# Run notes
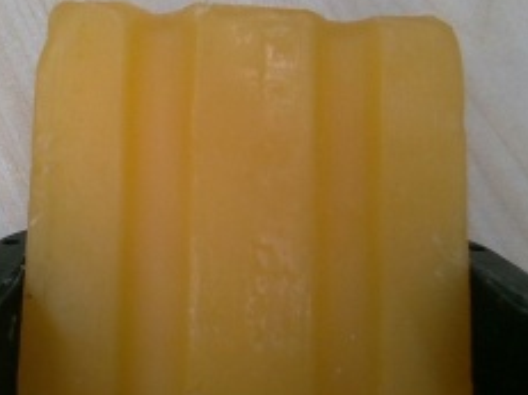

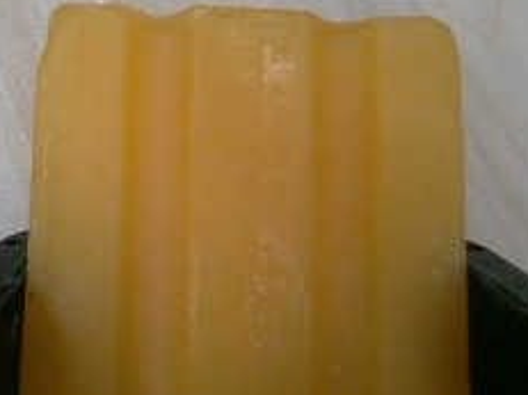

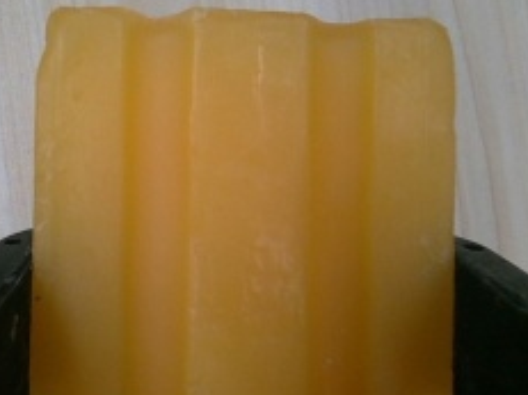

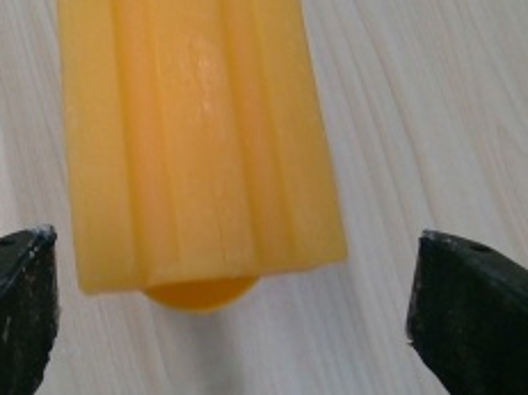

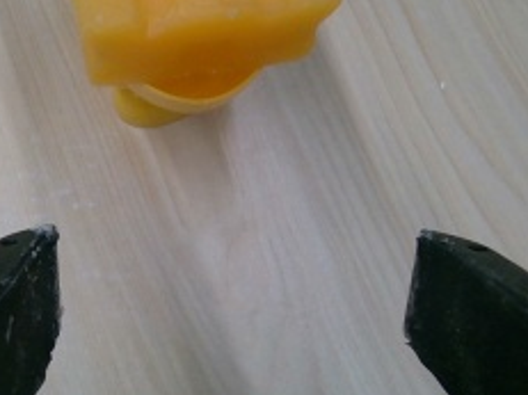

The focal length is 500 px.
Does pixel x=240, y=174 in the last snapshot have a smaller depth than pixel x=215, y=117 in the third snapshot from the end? no
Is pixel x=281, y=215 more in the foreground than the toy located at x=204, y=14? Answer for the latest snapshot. no
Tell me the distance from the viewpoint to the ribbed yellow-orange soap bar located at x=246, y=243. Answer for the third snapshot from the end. 7.6 centimeters
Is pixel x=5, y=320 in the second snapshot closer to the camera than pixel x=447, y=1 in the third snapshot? yes
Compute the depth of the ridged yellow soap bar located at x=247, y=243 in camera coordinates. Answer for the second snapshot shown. 7.3 centimeters
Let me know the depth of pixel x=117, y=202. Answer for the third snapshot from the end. 7.6 centimeters
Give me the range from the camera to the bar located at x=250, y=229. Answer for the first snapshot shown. 7.4 centimeters
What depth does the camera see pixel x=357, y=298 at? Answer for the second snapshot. 7.6 centimeters
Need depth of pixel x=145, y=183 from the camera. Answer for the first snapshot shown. 7.3 centimeters
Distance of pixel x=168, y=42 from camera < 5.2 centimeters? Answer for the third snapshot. no
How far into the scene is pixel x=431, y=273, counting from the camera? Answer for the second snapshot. 7.9 centimeters
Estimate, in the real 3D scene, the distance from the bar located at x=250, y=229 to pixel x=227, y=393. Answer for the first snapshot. 2.4 centimeters
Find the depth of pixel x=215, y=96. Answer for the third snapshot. 7.7 centimeters
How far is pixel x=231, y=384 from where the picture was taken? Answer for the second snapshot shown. 7.0 centimeters
